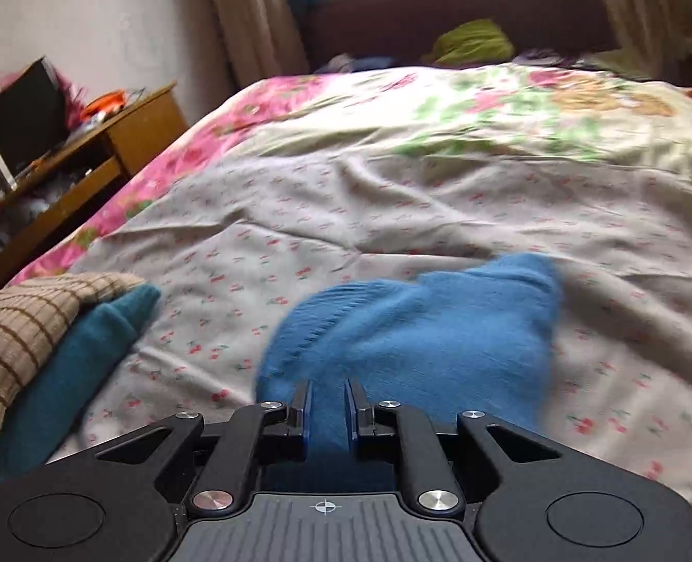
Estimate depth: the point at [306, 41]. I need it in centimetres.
197.3 centimetres
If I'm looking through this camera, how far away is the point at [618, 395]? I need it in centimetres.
20.5 centimetres
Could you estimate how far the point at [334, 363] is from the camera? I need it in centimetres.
22.8 centimetres
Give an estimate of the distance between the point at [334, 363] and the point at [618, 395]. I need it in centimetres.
19.7 centimetres
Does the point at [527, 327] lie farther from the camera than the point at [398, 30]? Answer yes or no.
No
